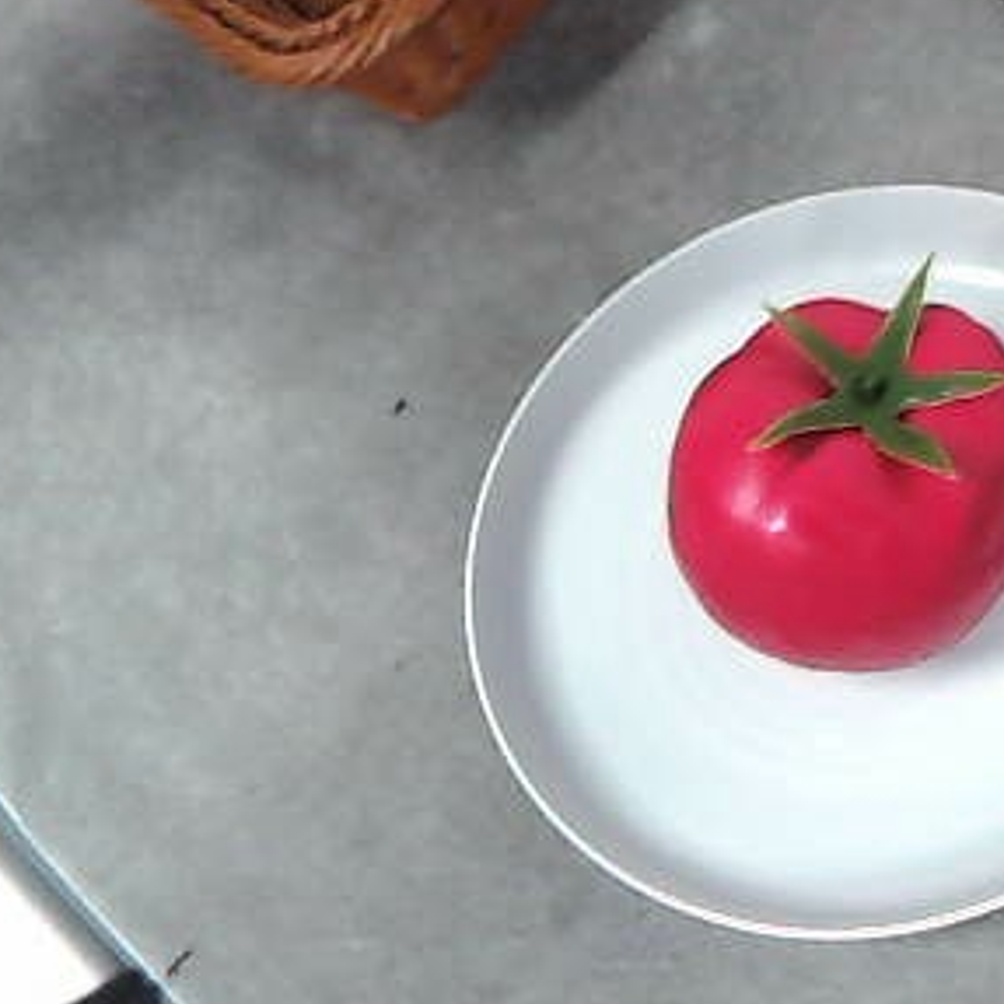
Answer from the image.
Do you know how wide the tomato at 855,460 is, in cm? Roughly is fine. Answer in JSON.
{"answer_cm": 8}
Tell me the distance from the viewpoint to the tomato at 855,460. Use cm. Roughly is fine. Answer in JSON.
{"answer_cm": 31}
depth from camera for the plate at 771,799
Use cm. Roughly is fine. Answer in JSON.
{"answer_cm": 36}
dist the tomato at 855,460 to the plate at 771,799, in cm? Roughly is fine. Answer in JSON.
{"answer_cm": 9}
